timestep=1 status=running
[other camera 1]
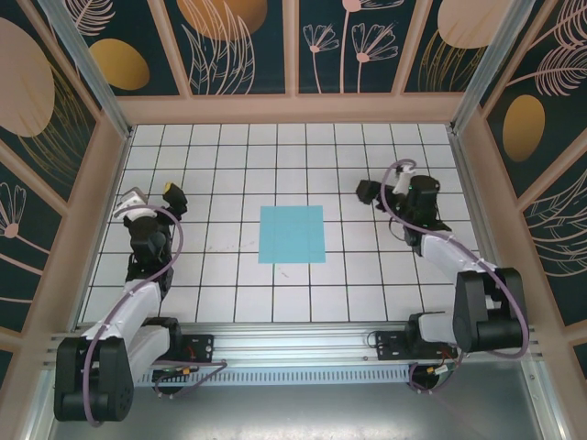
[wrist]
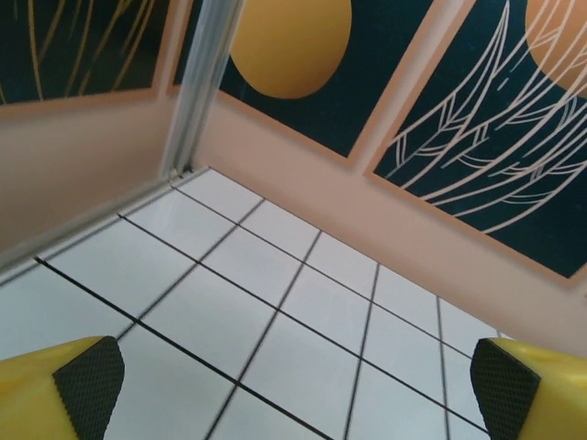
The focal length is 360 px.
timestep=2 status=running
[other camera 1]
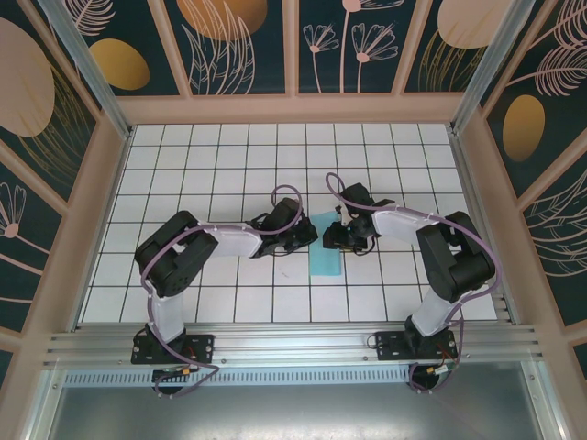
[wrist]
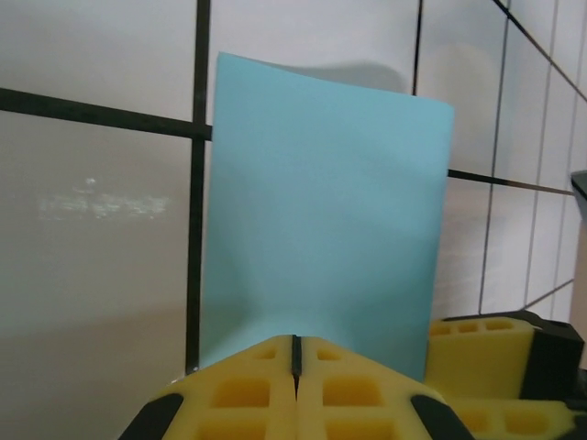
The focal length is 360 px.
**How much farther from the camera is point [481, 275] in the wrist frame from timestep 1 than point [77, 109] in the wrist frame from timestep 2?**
45.8 centimeters.

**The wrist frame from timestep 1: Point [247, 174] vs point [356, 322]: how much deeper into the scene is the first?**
~15.3 centimeters.

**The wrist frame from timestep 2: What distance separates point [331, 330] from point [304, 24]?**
~10.0 centimeters.

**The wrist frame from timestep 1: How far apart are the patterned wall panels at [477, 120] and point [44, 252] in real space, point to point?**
~49.8 centimeters.

